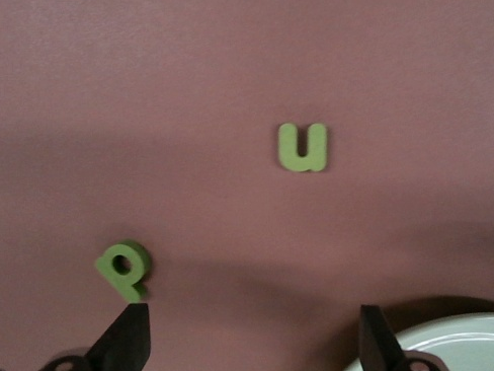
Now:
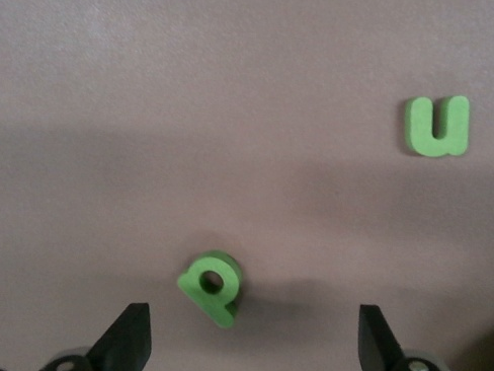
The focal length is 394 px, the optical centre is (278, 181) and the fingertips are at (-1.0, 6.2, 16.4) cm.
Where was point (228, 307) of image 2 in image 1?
[135, 286]
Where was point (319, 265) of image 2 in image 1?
[211, 255]
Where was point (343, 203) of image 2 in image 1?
[230, 205]
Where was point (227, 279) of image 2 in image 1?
[134, 263]
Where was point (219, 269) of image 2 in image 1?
[128, 254]
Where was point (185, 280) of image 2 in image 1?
[101, 262]
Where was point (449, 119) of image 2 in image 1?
[310, 141]
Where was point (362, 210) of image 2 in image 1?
[245, 212]
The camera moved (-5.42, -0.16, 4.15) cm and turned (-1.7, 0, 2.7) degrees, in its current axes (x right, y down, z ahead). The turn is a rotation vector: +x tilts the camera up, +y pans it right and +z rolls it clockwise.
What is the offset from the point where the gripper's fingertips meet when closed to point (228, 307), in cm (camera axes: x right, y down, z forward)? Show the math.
Same point in image 1: (135, 286)
Lens distortion: small
Without the rotation = (135, 286) rotated by (1.7, 0, -2.7) degrees = (141, 280)
Shift in x = 141 - 228 = -87 px
Pixels from centre = 141 - 278 = -137 px
Depth = (focal length · move right - pixels from centre · move ahead) / shift = (394 · (-5.42) - (-137) · 4.15) / (-87) = (-2135.48 - (-568.55)) / (-87) = -1566.93 / (-87) = 18.0 cm
Right of the camera = (x - centre x) · depth / focal length = (228 - 278) · 18.0 / 394 = -2.3 cm
Down from the camera = (y - centre y) · depth / focal length = (307 - 181) · 18.0 / 394 = 5.8 cm
From the fingertips = (right, down, depth) - fingertips = (-2.3, 5.8, 18.0) - (-1.0, 6.2, 16.4) = (-1.3, -0.4, 1.6) cm
Would closing now pinch that exact spot? no
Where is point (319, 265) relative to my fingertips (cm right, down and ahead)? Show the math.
Same point in image 1: (211, 255)
Lens distortion: small
Without the rotation = (211, 255) rotated by (1.7, 0, -2.7) degrees = (215, 246)
Shift in x = 215 - 319 = -104 px
Pixels from centre = 215 - 278 = -63 px
Depth = (focal length · move right - pixels from centre · move ahead) / shift = (394 · (-5.42) - (-63) · 4.15) / (-104) = (-2135.48 - (-261.45)) / (-104) = -1874.03 / (-104) = 18.0 cm
Right of the camera = (x - centre x) · depth / focal length = (319 - 278) · 18.0 / 394 = 1.9 cm
Down from the camera = (y - centre y) · depth / focal length = (265 - 181) · 18.0 / 394 = 3.8 cm
From the fingertips = (right, down, depth) - fingertips = (1.9, 3.8, 18.0) - (-1.0, 6.2, 16.4) = (2.9, -2.4, 1.6) cm
Would closing now pinch that exact spot? no
